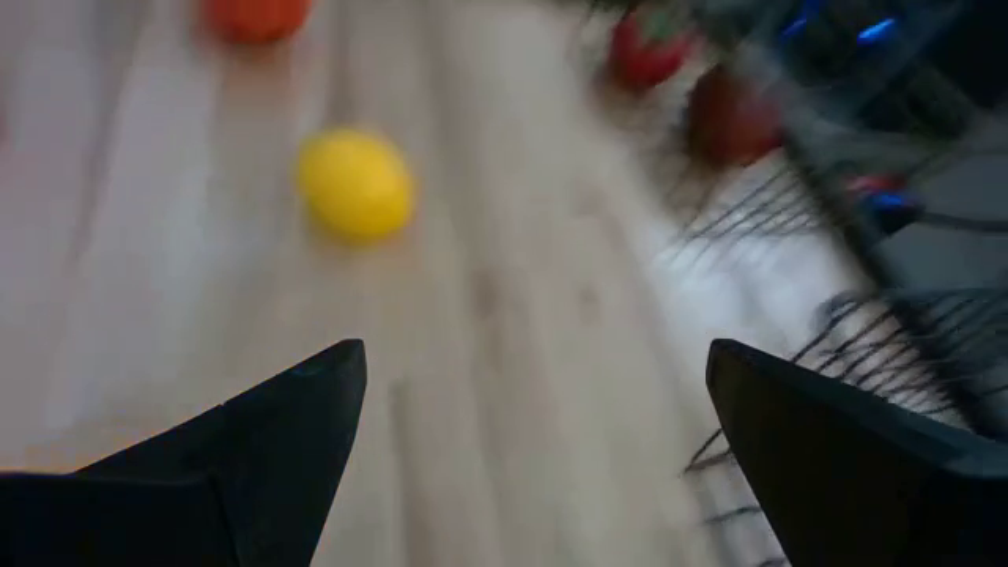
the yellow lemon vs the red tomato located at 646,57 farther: The red tomato
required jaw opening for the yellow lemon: 54 mm
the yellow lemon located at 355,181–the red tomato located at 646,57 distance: 298 mm
